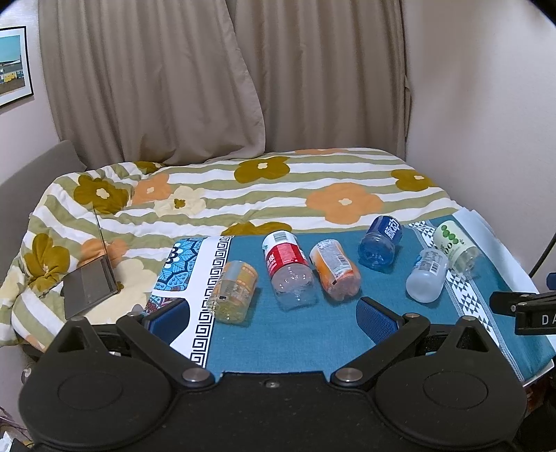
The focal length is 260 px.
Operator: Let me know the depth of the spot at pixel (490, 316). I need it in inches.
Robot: Roughly 11.8 in.
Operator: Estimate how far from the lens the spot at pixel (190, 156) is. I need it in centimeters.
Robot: Roughly 144.7 cm.
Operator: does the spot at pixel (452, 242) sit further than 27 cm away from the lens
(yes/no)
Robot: Yes.
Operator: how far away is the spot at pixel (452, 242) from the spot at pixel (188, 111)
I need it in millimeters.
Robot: Roughly 1380 mm.
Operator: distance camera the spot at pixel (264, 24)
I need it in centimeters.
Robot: Roughly 99.0 cm.
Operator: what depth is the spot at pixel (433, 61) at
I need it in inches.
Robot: Roughly 33.2 in.
